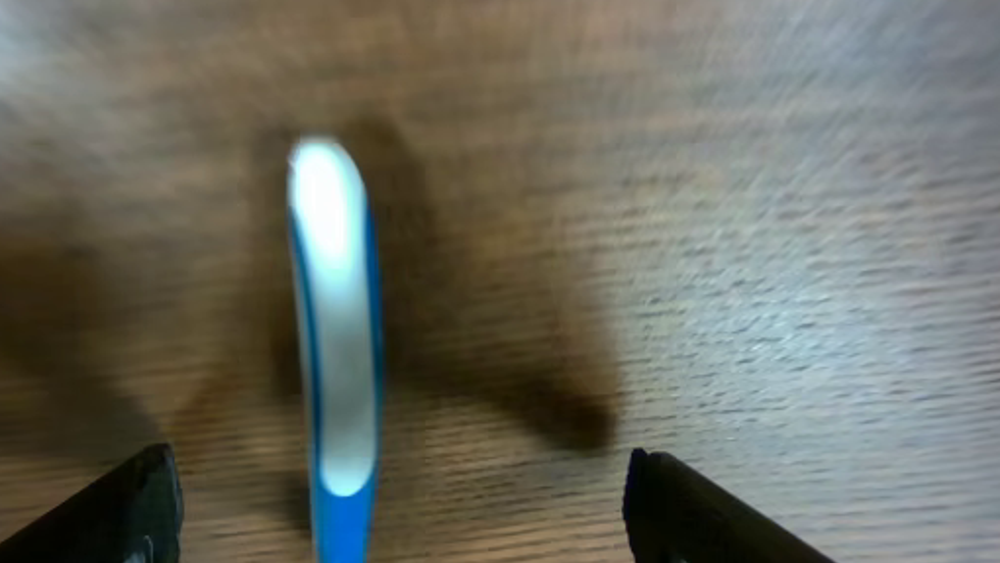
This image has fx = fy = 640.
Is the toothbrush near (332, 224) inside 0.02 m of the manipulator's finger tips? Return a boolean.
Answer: false
